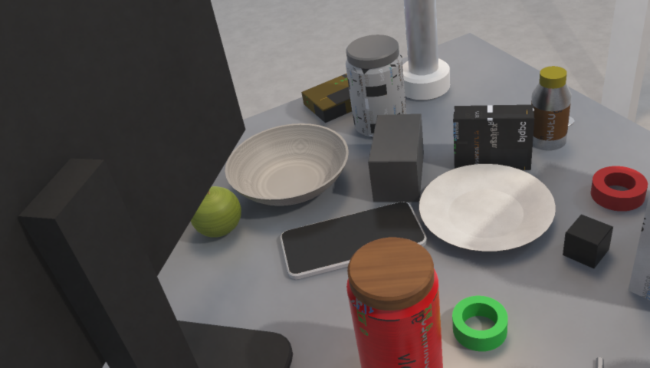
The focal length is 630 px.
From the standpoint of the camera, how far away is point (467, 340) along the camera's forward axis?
0.571 m

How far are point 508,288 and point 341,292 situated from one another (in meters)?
0.167

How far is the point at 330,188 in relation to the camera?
0.789 metres

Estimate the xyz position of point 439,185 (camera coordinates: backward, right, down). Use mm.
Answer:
(-741, 134, 2)

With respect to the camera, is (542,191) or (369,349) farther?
(542,191)

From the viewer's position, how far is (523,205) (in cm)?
70.7

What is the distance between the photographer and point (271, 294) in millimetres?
666

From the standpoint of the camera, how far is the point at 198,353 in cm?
60.8

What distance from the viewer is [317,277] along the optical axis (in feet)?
2.218

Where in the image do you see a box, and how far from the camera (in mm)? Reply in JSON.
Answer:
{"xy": [494, 135], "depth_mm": 738}

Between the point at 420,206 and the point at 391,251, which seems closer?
the point at 391,251

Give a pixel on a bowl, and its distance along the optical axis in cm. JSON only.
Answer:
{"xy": [287, 163], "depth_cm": 83.7}

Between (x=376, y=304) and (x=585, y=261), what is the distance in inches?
10.79

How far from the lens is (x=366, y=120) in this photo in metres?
0.840

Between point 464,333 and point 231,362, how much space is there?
21.6 cm

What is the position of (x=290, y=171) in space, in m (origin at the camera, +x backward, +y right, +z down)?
(-0.823, -0.044, -0.016)

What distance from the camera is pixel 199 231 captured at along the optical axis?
728 mm

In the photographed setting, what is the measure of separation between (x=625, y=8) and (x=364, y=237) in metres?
1.732

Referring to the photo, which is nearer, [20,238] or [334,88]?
[20,238]
